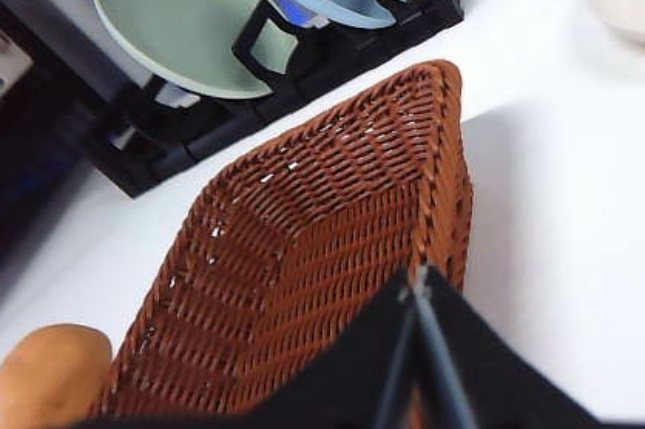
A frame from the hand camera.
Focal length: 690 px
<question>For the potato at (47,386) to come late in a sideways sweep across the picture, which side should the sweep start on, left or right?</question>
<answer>Right.</answer>
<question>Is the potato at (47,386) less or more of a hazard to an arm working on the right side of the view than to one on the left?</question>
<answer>Less.</answer>
